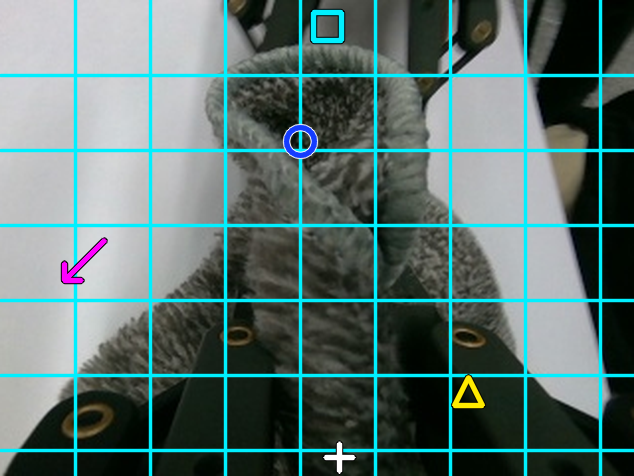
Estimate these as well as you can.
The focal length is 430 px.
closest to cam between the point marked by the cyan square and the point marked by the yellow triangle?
The point marked by the yellow triangle
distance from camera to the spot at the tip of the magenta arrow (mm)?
189 mm
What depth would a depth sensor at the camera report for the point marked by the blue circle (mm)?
94 mm
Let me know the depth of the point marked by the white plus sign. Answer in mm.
69 mm
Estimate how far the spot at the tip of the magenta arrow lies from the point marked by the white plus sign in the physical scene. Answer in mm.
170 mm
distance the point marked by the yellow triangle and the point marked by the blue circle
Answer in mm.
59 mm
